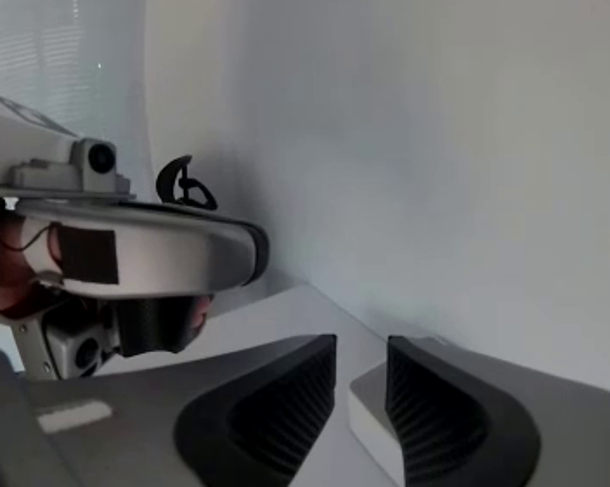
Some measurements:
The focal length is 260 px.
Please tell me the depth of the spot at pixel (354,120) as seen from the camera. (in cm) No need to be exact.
33
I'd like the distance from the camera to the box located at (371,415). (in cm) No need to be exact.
21
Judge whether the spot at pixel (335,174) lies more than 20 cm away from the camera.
yes
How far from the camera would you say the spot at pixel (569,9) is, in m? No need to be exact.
0.08
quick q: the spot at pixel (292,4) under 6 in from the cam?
no
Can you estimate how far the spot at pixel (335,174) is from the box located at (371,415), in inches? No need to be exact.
13
